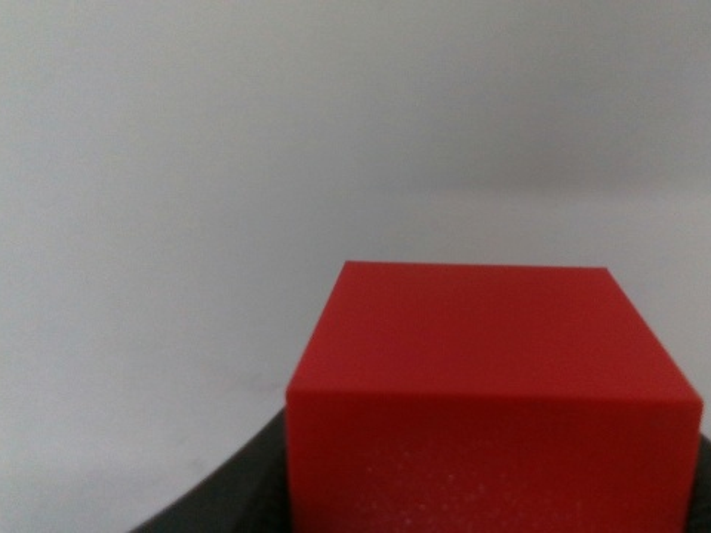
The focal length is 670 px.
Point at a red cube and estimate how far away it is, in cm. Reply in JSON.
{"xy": [493, 406], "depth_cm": 8.6}
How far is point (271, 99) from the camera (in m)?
0.18
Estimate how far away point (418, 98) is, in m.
0.17
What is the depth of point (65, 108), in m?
0.18
